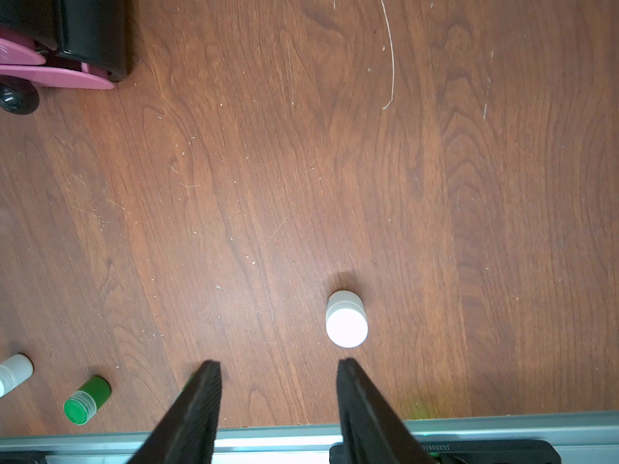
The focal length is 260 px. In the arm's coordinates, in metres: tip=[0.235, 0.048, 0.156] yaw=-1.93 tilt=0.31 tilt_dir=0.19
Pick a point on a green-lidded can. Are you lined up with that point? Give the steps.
Green-lidded can: at (91, 397)
Where the gripper would land: (311, 255)
Gap right in the picture ~ -0.246 m
Gap up in the picture ~ -0.170 m
Picture right, in the arm's axes = (cos(yaw), sin(yaw)) = (cos(-1.93), sin(-1.93)) = (-0.352, -0.936)
Picture up, in the arm's axes = (-sin(yaw), cos(yaw)) = (0.936, -0.352)
Move = gap right * picture right + gap up * picture up = -0.246 * (-0.352, -0.936) + (-0.170) * (0.936, -0.352) = (-0.073, 0.290) m
Goal = tip + move = (0.235, 0.048) + (-0.073, 0.290) = (0.162, 0.338) m
Distance to move = sqrt((-0.073)**2 + 0.290**2) = 0.299 m
Lined up (within 0.02 m)? 0.299 >= 0.02, so no
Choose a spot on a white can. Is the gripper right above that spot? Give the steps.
White can: at (8, 374)
Where the gripper would land: (311, 255)
Gap right in the picture ~ -0.361 m
Gap up in the picture ~ -0.160 m
Picture right, in the arm's axes = (cos(yaw), sin(yaw)) = (cos(-1.93), sin(-1.93)) = (-0.352, -0.936)
Picture up, in the arm's axes = (-sin(yaw), cos(yaw)) = (0.936, -0.352)
Move = gap right * picture right + gap up * picture up = -0.361 * (-0.352, -0.936) + (-0.160) * (0.936, -0.352) = (-0.023, 0.394) m
Goal = tip + move = (0.235, 0.048) + (-0.023, 0.394) = (0.212, 0.442) m
Distance to move = sqrt((-0.023)**2 + 0.394**2) = 0.395 m
Lined up (within 0.02 m)? 0.395 >= 0.02, so no
